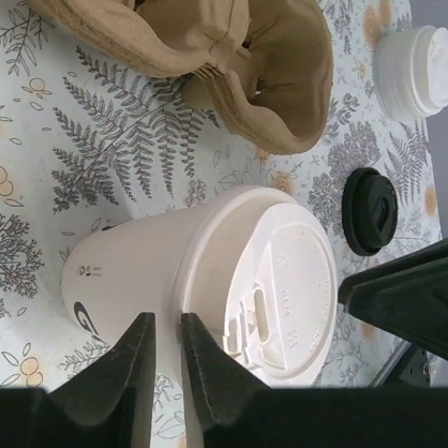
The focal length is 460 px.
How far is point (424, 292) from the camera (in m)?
0.195
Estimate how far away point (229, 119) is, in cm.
25.9
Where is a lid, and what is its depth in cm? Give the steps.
Position in the image: (371, 198)
Opposite edges: (369, 168), (369, 255)
Apparent span = 255 − 168 = 87 px
Actual span ≈ 8.6 cm
Depth = focal length × actual span ÷ apparent span = 460 × 8.6 ÷ 87 = 45.5 cm
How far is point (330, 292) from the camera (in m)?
0.199
